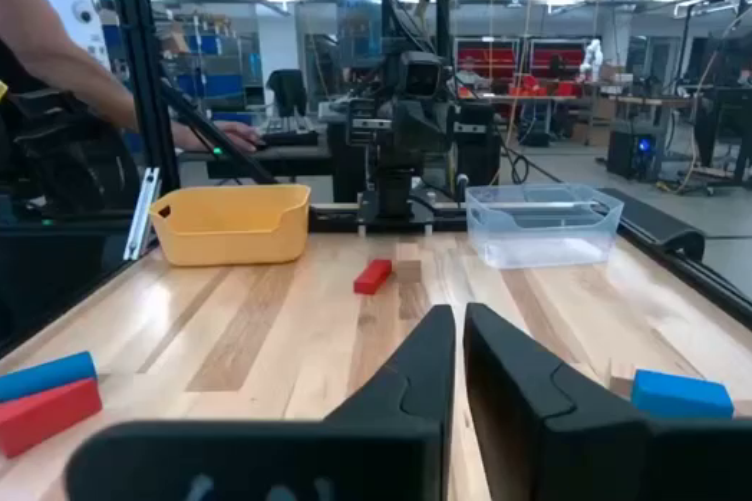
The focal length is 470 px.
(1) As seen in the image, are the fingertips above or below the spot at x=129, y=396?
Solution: above
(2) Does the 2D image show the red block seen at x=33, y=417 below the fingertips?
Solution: yes
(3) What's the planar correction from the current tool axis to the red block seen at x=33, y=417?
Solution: 27.5 cm left, 16.8 cm down
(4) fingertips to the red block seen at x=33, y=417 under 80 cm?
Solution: yes
